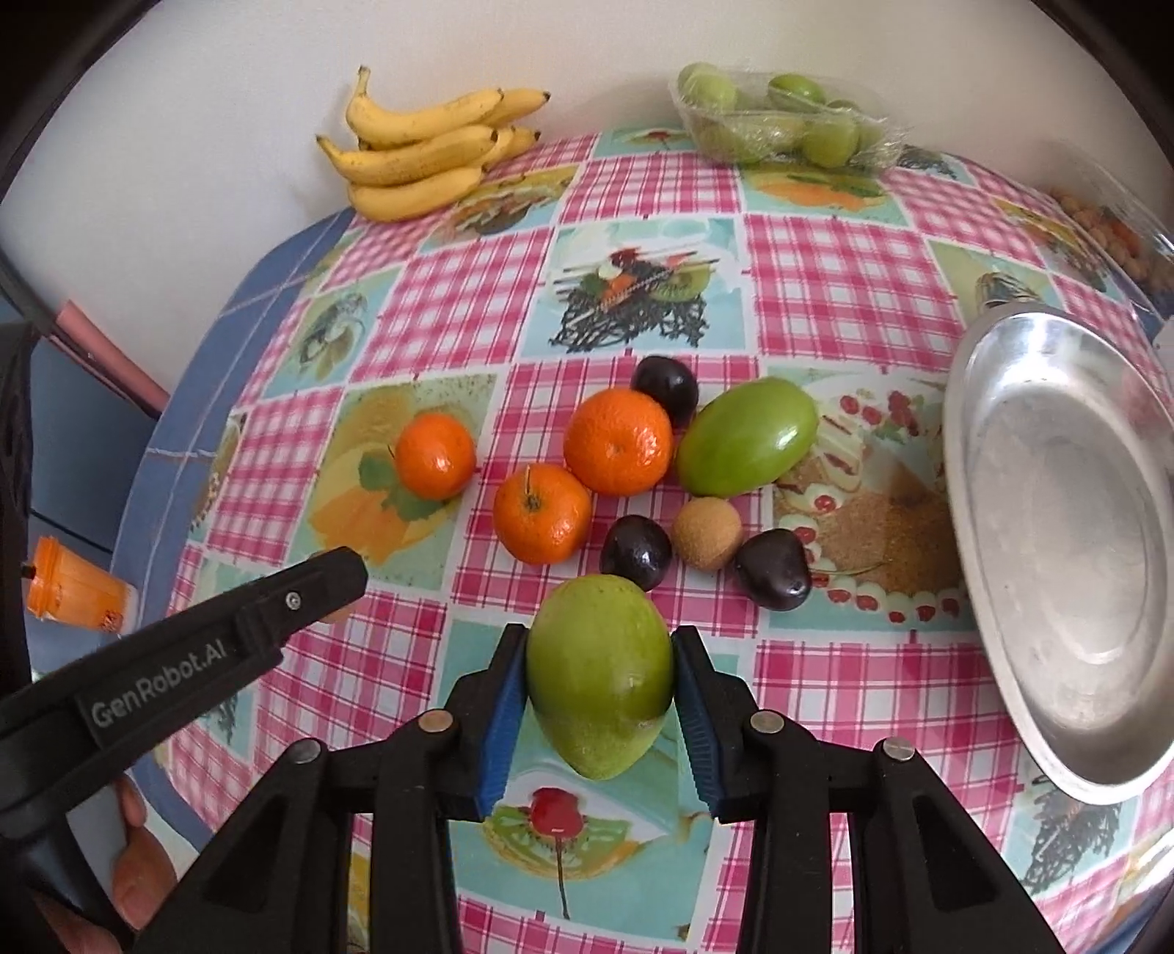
Could you tell me the width of the green oval fruit at (756,432)? Roughly is fine.
Somewhere near 35 millimetres.
